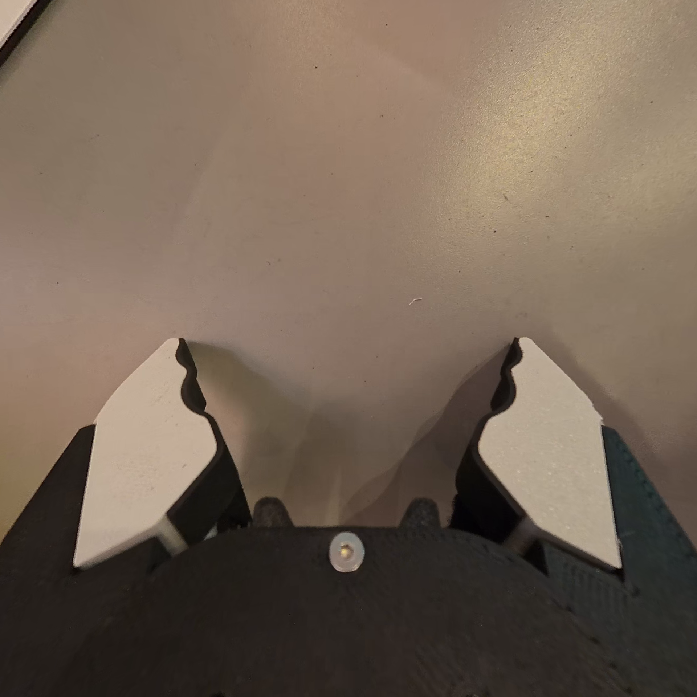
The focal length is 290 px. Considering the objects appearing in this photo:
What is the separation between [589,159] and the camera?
0.457ft

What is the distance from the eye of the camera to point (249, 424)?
13.1 centimetres

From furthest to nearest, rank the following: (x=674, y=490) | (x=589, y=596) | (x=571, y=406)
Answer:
1. (x=674, y=490)
2. (x=571, y=406)
3. (x=589, y=596)

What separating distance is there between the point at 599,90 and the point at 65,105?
0.259 metres

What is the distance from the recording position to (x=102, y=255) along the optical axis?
0.448 feet

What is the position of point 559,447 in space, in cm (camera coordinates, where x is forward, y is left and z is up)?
(7.1, -5.1, -2.4)

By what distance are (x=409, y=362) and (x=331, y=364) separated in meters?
0.036

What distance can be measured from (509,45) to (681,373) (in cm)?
17.5

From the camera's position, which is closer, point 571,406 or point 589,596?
point 589,596

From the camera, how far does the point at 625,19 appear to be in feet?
0.474

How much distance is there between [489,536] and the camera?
6.6cm

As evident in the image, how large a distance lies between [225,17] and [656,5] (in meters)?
0.214

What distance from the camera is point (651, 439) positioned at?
12.9 centimetres

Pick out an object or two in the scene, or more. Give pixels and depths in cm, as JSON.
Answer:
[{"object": "bare grey table", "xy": [339, 170], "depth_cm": 14.0}]

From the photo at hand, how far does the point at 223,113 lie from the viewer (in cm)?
14.2

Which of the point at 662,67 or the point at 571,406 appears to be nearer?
the point at 571,406

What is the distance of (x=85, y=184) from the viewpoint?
13.9cm

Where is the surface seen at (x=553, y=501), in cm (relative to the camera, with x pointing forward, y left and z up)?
(6.0, -4.2, -3.1)
